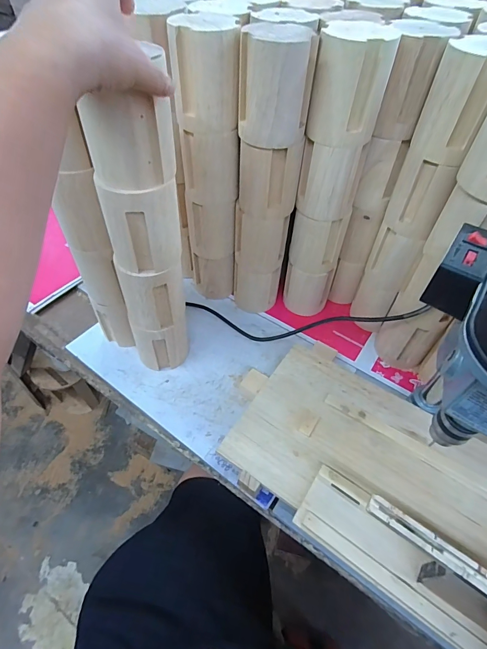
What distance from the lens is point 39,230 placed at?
0.218 metres

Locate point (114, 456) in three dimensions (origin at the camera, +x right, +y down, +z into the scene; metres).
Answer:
(-0.418, 0.428, 1.145)

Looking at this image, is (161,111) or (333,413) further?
(333,413)

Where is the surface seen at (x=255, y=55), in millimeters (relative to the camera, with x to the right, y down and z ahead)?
(12, -267, 350)

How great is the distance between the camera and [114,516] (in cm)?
104.7

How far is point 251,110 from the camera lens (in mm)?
390

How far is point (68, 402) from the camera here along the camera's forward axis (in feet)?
4.104

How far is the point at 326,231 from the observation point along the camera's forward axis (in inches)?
19.69

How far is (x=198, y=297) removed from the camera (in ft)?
2.167

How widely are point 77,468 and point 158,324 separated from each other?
2.933ft

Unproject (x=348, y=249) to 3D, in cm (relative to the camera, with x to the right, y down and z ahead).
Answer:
(17.0, -12.1, 56.9)

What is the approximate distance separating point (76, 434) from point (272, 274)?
38.56 inches

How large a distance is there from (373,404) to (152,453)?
2.557 feet

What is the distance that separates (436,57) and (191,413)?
51.4 cm

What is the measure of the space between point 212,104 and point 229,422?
406 mm

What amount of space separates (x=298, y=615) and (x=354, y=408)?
0.796m

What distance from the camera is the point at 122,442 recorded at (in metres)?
1.169

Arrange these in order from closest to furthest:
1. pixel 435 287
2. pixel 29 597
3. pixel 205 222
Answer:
pixel 435 287
pixel 205 222
pixel 29 597

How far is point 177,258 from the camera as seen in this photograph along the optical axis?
419 millimetres

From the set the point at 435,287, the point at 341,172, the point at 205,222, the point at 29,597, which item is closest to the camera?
the point at 435,287

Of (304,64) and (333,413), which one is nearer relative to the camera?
(304,64)

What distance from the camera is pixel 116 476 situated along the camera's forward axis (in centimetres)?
110.4
